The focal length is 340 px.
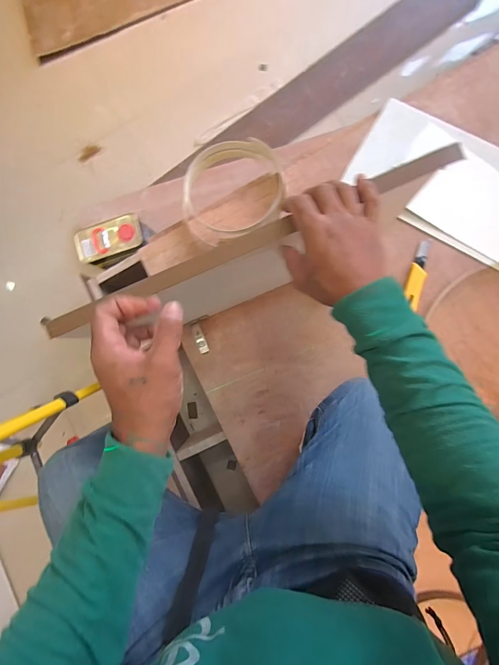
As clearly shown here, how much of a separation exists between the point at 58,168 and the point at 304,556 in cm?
152.1

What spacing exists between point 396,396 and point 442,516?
0.372ft

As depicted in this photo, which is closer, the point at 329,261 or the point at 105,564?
the point at 105,564

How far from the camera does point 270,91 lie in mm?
1056

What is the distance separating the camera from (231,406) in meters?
0.720

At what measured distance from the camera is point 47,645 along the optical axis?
0.816ft

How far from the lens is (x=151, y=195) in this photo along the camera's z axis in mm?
1044

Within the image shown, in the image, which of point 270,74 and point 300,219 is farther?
point 270,74

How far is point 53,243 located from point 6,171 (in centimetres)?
29.4

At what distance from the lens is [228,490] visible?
0.883 metres

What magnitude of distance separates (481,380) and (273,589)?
553mm

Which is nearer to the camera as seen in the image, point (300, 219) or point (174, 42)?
point (300, 219)

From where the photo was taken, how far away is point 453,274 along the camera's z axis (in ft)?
2.208

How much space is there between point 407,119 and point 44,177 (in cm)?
130.7

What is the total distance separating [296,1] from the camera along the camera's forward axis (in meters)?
1.043

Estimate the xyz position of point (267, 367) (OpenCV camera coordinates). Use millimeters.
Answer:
(38, 73, 711)

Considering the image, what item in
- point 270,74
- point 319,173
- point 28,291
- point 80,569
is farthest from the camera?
point 28,291

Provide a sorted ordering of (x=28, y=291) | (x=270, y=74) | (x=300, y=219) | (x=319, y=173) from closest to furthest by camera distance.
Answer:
(x=300, y=219), (x=319, y=173), (x=270, y=74), (x=28, y=291)

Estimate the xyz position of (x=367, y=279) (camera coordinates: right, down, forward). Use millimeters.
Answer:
(117, -53, 337)

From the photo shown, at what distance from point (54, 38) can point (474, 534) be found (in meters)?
1.686

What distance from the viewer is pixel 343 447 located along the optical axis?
1.691 ft

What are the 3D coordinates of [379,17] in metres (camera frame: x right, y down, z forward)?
(0.402, -0.975, 1.047)

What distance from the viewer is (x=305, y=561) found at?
0.420m
